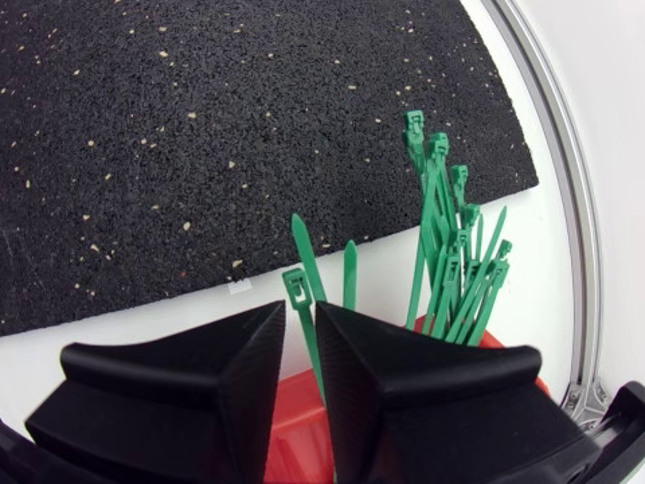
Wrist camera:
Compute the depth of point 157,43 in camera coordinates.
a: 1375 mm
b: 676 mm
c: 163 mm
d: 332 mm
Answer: c: 163 mm
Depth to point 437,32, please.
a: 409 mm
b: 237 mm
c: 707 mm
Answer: b: 237 mm
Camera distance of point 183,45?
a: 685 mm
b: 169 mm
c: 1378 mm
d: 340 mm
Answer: b: 169 mm
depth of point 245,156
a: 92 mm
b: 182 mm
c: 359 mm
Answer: b: 182 mm
